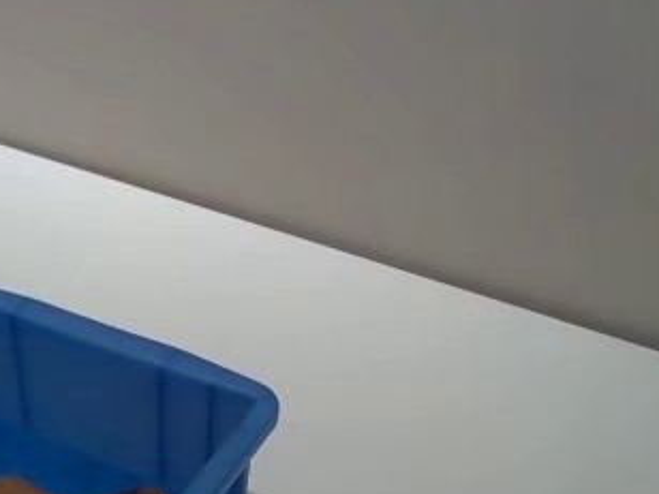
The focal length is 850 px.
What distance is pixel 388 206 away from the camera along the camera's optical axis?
0.556 meters

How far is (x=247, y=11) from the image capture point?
0.539 metres

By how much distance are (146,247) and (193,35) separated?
0.140 metres

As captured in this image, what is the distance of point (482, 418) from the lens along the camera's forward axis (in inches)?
17.28

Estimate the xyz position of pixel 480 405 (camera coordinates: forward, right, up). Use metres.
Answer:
(0.448, 0.080, -0.085)

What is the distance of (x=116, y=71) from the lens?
0.596m

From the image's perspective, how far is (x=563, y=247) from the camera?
520mm

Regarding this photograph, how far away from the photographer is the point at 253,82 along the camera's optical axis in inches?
21.95

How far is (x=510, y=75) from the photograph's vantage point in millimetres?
491

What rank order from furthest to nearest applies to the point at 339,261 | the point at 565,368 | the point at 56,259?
the point at 339,261 → the point at 56,259 → the point at 565,368

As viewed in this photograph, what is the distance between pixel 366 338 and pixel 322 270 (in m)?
0.076

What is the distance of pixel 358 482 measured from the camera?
387 millimetres

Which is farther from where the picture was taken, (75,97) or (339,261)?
(75,97)

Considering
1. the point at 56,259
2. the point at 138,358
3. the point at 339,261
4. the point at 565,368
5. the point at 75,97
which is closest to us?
the point at 138,358

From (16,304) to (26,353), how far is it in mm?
22

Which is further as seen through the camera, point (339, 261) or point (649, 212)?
point (339, 261)

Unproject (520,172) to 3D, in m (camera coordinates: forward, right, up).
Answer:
(0.511, 0.111, 0.042)

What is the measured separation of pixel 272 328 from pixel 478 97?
17.7cm

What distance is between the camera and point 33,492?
0.314 meters

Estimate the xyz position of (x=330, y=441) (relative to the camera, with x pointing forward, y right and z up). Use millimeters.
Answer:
(408, 0, -96)

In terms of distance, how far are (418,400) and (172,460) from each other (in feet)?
0.485

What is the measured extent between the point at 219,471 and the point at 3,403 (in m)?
0.149

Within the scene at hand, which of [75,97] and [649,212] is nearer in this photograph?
[649,212]
